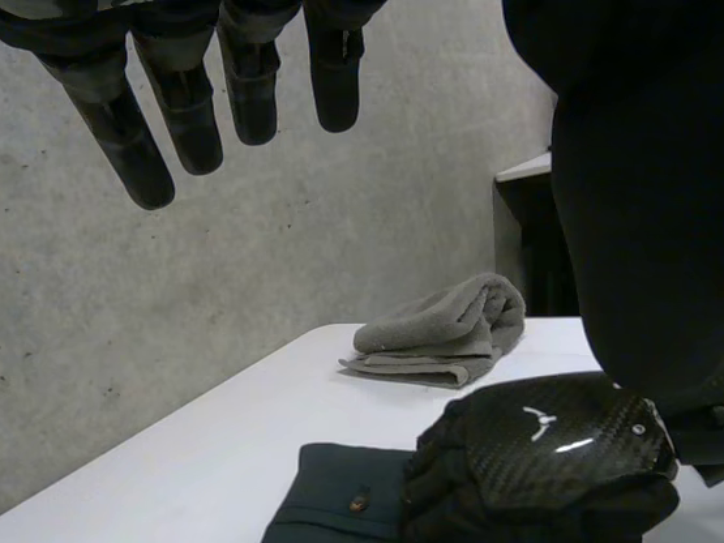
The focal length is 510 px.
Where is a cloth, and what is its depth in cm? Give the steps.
Position in the image: (449, 336)
Edge pixels: (363, 372), (523, 309)
Span in the image = √((523 − 363)² + (372 − 309)²) = 172 px
True span ≈ 23.6 cm
Depth = focal length × true span / span in the image = 510 × 23.6 / 172 = 70.0 cm
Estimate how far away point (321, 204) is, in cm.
107.1
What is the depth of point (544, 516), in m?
0.24
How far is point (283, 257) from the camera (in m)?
0.99
